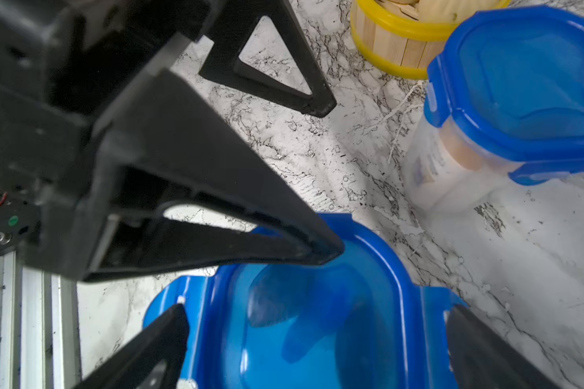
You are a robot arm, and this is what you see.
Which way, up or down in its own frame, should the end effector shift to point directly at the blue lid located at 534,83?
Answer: up
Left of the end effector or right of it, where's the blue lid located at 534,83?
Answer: right
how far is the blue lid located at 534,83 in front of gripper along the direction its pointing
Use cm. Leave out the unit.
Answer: 7.0
